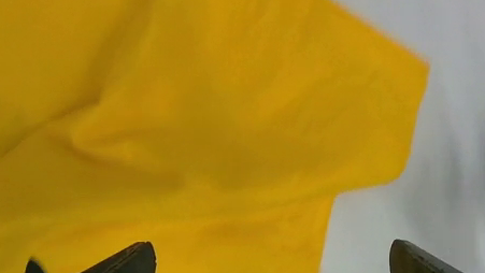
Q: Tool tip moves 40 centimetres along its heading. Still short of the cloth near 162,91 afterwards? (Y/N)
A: N.
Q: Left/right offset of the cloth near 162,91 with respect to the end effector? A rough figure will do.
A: Left by 7 centimetres.
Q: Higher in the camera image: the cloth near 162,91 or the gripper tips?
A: The cloth near 162,91.
